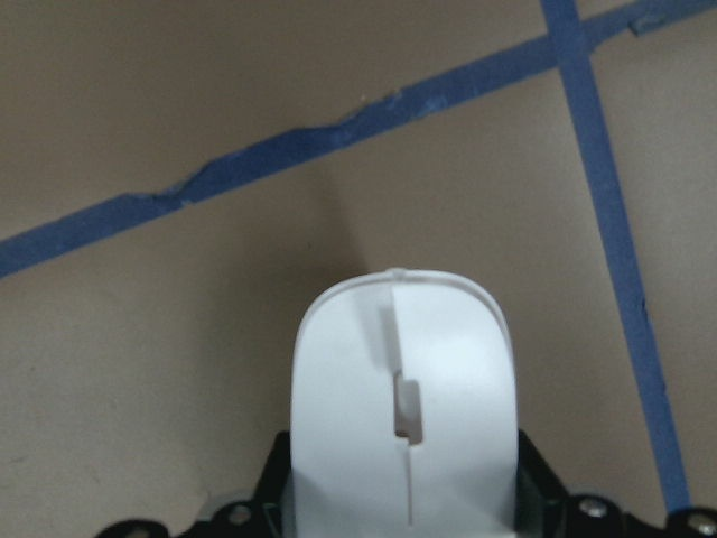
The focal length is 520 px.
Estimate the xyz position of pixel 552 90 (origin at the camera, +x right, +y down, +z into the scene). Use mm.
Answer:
(58, -54, 158)

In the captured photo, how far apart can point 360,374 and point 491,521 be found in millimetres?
50

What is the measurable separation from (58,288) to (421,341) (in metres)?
0.112

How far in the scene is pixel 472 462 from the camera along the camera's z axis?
0.130 meters

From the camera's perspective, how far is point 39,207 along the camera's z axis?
0.153 metres

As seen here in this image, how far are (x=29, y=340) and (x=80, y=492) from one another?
55mm

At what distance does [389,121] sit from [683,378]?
137 millimetres

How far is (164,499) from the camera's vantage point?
176 mm

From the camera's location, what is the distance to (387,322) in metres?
0.128

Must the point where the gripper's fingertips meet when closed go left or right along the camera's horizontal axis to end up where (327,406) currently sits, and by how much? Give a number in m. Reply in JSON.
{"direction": "left", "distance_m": 0.020}

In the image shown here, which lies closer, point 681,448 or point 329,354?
point 329,354

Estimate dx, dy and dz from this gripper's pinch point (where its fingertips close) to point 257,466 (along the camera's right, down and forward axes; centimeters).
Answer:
(-4.7, 0.9, 1.6)

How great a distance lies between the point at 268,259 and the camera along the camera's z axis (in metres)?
0.161

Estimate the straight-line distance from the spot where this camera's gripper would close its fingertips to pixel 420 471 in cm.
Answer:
3.2

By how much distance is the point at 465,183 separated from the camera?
16.1 centimetres

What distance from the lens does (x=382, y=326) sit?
0.128 metres

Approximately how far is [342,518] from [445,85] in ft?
0.402

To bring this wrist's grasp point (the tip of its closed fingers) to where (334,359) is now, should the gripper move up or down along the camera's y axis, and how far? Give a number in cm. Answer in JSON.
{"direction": "up", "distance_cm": 3.6}

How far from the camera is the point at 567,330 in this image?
0.175 metres

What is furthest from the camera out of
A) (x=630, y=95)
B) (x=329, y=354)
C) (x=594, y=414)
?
(x=594, y=414)

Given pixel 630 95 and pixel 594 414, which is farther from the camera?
pixel 594 414

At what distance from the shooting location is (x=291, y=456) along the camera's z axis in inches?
5.23

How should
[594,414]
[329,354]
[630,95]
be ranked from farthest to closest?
[594,414] > [630,95] > [329,354]

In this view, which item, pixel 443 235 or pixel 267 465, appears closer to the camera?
pixel 267 465

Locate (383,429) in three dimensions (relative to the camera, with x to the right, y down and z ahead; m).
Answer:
(0.006, 0.040, 0.129)

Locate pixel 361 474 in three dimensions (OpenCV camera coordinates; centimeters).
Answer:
(0.0, 5.1, 12.9)

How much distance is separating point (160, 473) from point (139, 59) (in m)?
0.130
